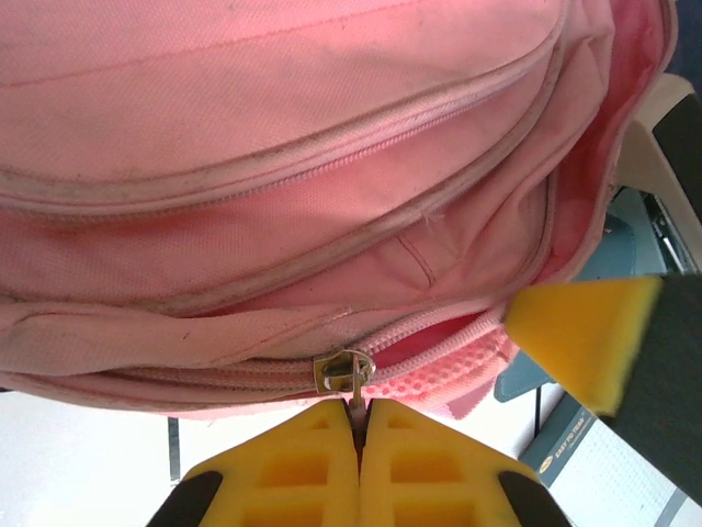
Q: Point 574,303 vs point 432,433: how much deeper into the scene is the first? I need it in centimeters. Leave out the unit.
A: 3
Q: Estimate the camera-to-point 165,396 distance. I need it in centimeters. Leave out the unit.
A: 11
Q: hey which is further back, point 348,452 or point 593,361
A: point 593,361
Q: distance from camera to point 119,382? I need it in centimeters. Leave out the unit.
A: 11
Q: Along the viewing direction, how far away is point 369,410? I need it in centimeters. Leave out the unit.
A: 9
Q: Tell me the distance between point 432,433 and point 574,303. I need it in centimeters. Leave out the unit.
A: 6
